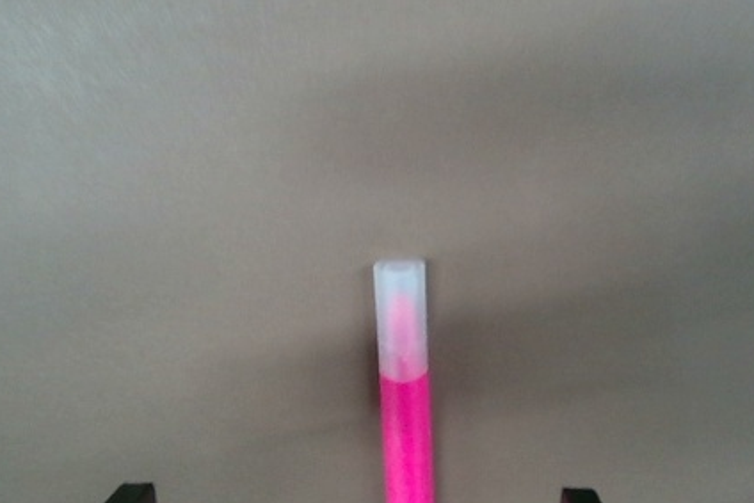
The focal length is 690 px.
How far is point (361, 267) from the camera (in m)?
0.21
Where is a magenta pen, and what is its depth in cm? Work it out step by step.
Position in the image: (401, 279)
Edges: (383, 445), (431, 443)
Apparent size = sqrt((431 - 383)^2 + (445 - 443)^2) = 48 px
Real size ≈ 1.6 cm
Depth = focal length * real size / apparent size = 690 * 1.6 / 48 = 23.0 cm
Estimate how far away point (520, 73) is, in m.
0.20
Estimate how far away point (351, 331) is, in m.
0.22
